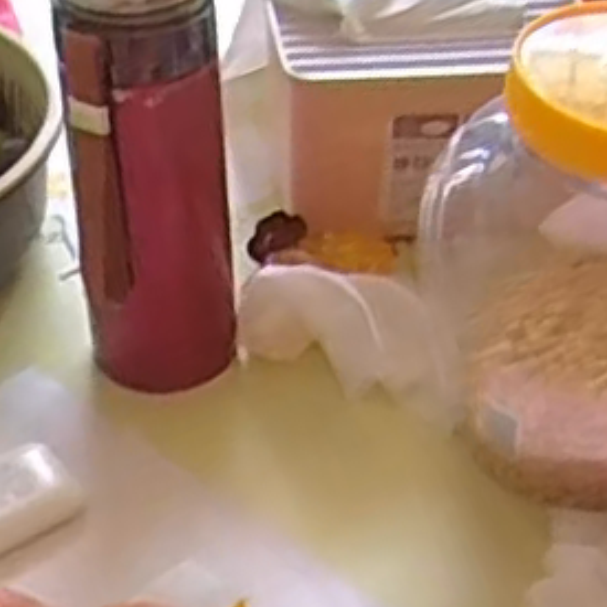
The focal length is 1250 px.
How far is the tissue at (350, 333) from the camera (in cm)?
57.7
